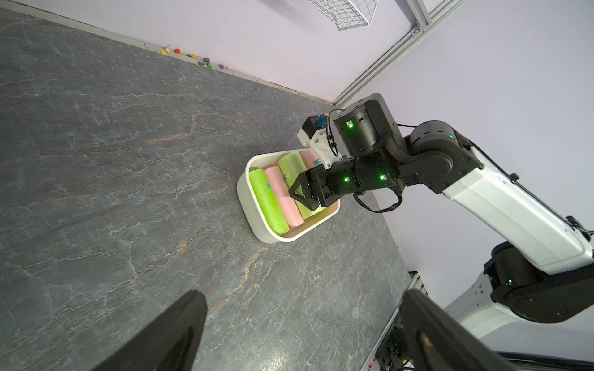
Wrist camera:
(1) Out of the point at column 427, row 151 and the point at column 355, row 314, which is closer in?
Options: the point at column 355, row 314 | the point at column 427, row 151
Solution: the point at column 427, row 151
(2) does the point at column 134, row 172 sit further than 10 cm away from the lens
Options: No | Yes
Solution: Yes
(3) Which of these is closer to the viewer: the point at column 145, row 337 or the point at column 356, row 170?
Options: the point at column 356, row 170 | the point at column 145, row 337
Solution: the point at column 145, row 337
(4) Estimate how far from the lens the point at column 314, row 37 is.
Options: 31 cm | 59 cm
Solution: 59 cm
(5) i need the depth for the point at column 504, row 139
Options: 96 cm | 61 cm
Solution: 61 cm
